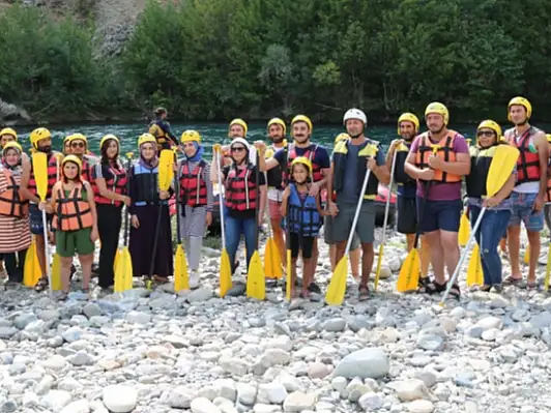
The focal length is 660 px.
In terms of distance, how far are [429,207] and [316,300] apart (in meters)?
1.34

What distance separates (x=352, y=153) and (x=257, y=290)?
157cm

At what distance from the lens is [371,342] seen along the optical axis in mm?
4918

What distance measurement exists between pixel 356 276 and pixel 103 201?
262cm

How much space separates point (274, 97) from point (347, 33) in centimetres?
567

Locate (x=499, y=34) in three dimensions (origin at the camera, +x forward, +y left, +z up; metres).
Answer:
(35.04, -12.03, 9.23)

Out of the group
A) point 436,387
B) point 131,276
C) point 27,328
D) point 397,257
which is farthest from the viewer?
point 397,257

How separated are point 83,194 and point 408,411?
3.78 meters

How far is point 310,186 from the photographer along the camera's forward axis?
5914 mm

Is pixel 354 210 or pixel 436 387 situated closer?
pixel 436 387

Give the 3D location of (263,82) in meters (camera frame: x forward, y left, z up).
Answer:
(37.40, 0.67, 7.02)

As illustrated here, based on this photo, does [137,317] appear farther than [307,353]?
Yes

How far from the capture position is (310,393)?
13.2 ft

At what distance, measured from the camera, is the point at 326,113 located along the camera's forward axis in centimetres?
3739

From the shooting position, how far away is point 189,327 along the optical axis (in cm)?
544

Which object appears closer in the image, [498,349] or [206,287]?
[498,349]

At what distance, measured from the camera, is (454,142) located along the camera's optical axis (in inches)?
221

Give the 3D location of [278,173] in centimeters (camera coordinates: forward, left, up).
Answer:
(677, -3, 34)

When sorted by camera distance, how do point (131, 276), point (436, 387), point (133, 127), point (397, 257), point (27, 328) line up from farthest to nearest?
point (133, 127) > point (397, 257) > point (131, 276) > point (27, 328) > point (436, 387)

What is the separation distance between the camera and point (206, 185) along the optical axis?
6.69 meters

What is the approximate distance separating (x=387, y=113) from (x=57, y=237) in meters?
32.2

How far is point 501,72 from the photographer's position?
34.5 m

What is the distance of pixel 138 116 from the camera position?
39743mm
